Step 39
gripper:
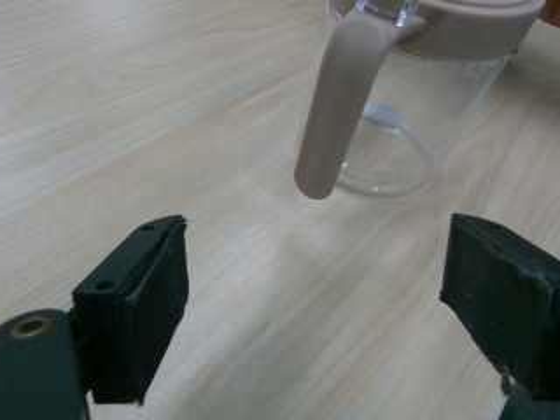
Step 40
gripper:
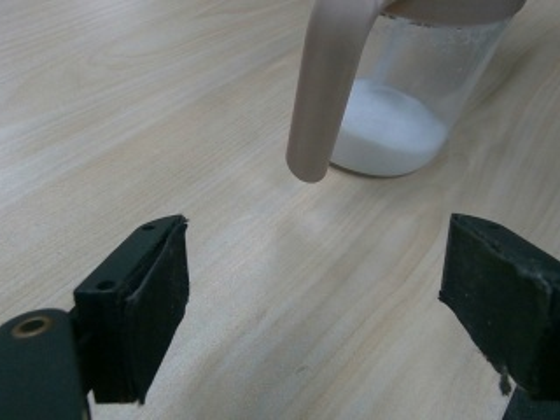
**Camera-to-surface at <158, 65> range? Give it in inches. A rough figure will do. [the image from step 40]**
9 inches

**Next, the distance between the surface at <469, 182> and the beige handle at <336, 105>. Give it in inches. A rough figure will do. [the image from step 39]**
5 inches

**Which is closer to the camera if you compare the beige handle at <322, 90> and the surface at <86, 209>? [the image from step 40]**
the beige handle at <322, 90>

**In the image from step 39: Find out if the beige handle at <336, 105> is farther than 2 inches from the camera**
yes

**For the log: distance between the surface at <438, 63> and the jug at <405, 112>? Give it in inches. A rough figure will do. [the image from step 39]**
1 inch

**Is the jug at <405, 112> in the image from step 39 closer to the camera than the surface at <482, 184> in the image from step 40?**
yes

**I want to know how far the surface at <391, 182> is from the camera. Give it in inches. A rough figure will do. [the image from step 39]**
7 inches

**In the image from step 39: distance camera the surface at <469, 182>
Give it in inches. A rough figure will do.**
8 inches

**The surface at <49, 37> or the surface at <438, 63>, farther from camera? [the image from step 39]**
the surface at <49, 37>

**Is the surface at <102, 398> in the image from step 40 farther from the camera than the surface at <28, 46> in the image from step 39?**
no

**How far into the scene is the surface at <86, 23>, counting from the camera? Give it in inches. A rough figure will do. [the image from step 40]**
10 inches

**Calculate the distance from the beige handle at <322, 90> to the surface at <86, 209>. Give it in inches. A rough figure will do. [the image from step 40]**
4 inches

